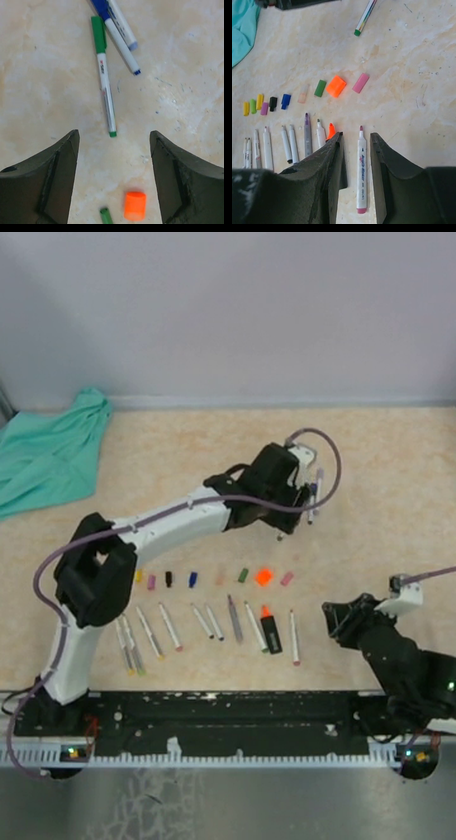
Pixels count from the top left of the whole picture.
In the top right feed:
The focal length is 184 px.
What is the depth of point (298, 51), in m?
0.416
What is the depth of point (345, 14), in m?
0.349
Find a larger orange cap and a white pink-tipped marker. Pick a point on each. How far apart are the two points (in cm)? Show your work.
Larger orange cap: pixel (335, 86), depth ≈ 30.1 cm
White pink-tipped marker: pixel (361, 173), depth ≈ 24.1 cm
Offset in the image plane ≈ 13.0 cm
Depth offset = 30.1 - 24.1 = 6.0 cm
Distance = √(offset in the image plane² + depth offset²) = √(13.0² + 6.0²) = 14.3 cm
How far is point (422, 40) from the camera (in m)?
0.242
